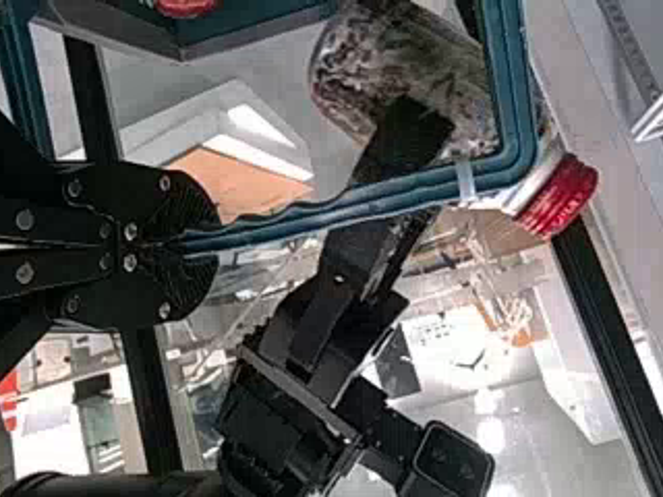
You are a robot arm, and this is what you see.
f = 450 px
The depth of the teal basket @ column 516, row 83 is 134 millimetres.
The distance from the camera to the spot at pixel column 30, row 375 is 876 millimetres.
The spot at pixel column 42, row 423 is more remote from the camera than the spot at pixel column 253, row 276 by 212 millimetres.
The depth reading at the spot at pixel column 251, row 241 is 151 millimetres.
